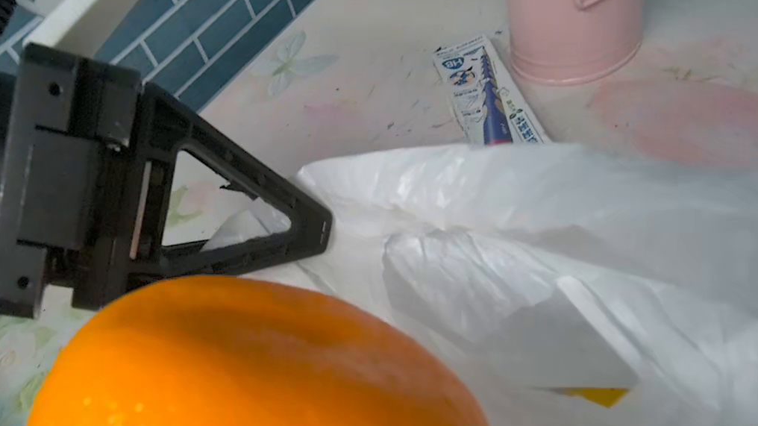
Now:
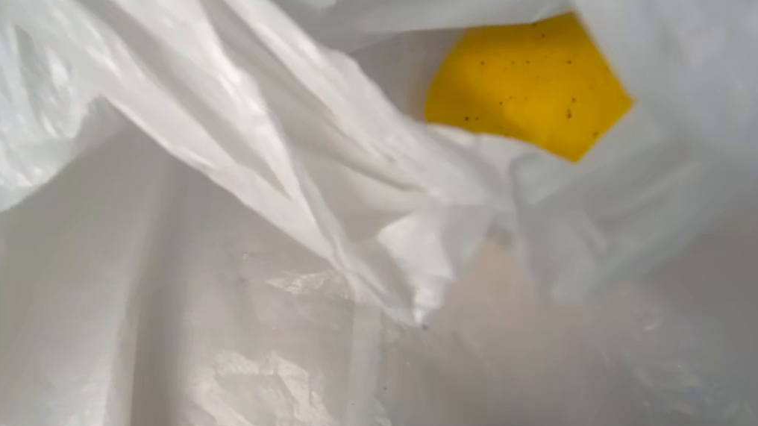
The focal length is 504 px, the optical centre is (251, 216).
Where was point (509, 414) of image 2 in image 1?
out of view
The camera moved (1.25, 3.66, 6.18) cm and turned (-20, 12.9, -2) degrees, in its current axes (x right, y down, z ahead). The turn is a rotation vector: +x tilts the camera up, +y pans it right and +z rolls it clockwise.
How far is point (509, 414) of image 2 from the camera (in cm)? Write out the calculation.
Match in image 1: out of view, so can't triangulate
Depth by eye ~ 19.4 cm
